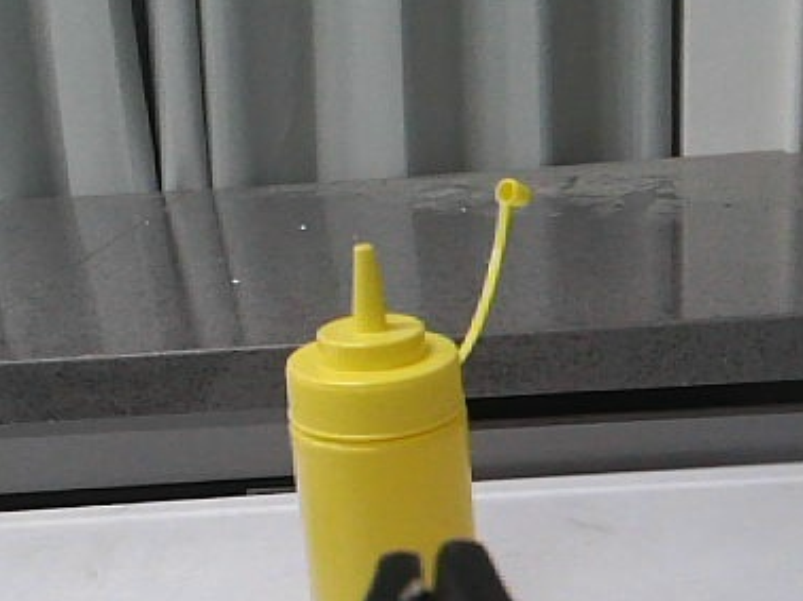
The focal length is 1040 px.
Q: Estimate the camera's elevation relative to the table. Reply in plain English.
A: The camera is at 11.0 inches.
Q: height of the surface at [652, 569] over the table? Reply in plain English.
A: It's 0.0 inches up.
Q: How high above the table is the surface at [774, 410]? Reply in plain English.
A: Its height is 1.2 inches.
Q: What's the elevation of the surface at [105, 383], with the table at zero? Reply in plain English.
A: It's 3.2 inches up.
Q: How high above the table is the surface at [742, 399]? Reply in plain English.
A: It's 1.4 inches up.
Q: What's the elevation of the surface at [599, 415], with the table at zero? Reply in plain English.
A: Its height is 1.3 inches.
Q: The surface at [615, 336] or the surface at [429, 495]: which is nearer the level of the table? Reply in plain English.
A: The surface at [615, 336] is lower.
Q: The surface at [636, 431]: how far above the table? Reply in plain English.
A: Its height is 0.9 inches.
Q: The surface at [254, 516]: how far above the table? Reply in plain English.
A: It's 0.0 inches up.
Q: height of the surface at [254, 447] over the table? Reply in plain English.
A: It's 1.1 inches up.
